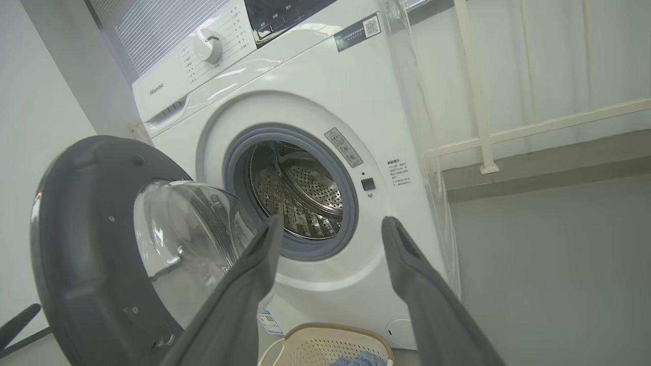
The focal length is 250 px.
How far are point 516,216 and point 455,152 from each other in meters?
0.439

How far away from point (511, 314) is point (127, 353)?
30.44 inches

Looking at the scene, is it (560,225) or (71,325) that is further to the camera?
(560,225)

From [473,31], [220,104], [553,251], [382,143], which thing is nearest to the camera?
[382,143]

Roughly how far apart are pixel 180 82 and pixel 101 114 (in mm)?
1837

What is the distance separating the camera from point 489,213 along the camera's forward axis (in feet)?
3.316

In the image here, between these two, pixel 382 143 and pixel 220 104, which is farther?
pixel 220 104

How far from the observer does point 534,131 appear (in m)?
1.059

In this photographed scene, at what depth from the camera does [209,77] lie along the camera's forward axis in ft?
1.565

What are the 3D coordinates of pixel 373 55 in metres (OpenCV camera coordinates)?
(0.070, -0.208, 0.350)

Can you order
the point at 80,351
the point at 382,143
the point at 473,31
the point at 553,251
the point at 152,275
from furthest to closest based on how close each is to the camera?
the point at 473,31 → the point at 553,251 → the point at 382,143 → the point at 152,275 → the point at 80,351

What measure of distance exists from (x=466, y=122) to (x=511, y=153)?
284 mm

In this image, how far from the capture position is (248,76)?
443 millimetres

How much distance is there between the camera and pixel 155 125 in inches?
23.56

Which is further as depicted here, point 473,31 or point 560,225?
point 473,31

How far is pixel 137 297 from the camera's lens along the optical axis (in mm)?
257

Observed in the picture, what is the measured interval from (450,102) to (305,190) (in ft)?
2.649

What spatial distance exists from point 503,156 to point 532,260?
2.242ft

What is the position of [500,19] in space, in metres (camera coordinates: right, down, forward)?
(0.698, -0.726, 0.951)

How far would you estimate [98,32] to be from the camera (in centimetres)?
186.2

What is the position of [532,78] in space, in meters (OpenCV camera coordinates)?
(0.846, -0.506, 0.978)

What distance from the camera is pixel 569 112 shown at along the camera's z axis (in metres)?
0.989

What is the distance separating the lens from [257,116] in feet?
1.618
